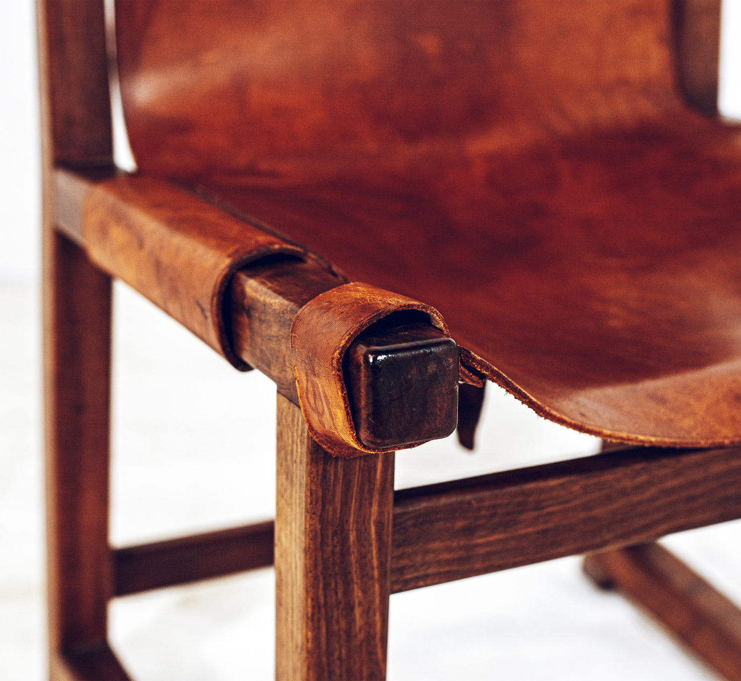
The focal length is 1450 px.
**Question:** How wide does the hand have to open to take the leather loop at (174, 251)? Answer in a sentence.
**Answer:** I'd estimate 5.4 cm.

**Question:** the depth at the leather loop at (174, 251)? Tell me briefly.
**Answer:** Maybe 69.7 cm.

